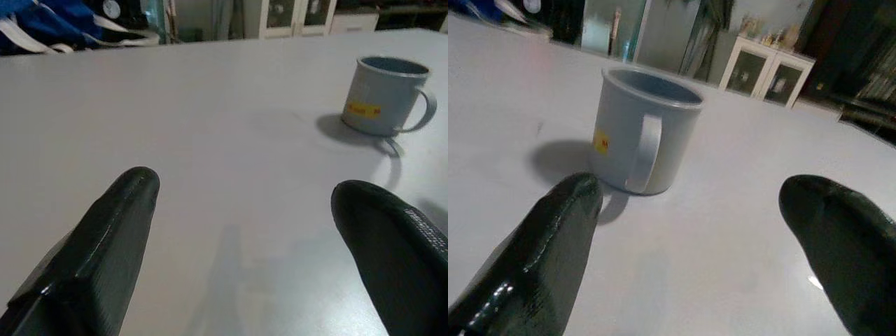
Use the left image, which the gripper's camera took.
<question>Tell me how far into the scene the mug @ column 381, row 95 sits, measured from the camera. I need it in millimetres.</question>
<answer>About 331 millimetres from the camera.</answer>
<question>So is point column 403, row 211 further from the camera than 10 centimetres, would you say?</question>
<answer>Nope.</answer>
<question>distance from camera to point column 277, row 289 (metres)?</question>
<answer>Approximately 0.186 metres.</answer>
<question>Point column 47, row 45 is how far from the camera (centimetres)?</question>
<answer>I'd say 67.8 centimetres.</answer>
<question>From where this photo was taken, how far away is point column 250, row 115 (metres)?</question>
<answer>It's about 0.391 metres away.</answer>
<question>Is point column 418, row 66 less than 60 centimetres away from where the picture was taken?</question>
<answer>Yep.</answer>
